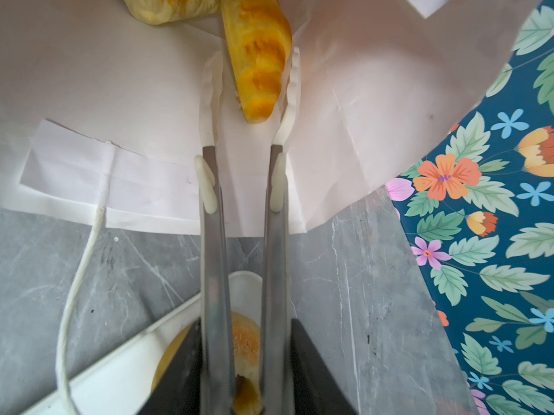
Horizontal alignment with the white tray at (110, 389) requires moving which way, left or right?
Left.

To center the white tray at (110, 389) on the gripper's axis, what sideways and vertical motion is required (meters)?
Left by 0.085 meters, then down by 0.083 meters.

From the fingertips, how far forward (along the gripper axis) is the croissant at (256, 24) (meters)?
0.138 meters.

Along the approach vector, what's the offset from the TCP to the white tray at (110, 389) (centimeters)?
2.2 centimeters.

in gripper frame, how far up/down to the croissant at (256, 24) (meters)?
Up by 0.113 meters.

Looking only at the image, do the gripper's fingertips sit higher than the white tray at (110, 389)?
Yes.

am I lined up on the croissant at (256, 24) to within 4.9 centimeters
No.

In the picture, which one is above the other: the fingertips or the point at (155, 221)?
The point at (155, 221).

